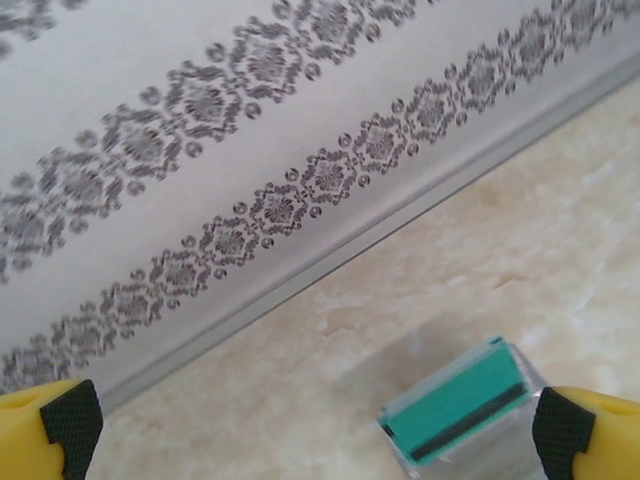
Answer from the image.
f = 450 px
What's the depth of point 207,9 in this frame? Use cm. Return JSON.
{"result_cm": 31.5}
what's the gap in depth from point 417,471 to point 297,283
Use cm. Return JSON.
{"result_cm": 17.4}
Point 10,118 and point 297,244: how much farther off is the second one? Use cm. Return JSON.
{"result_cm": 17.5}
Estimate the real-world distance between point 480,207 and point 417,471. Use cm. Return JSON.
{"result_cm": 25.2}
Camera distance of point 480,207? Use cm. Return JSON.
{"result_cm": 44.1}
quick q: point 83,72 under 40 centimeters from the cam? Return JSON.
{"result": true}
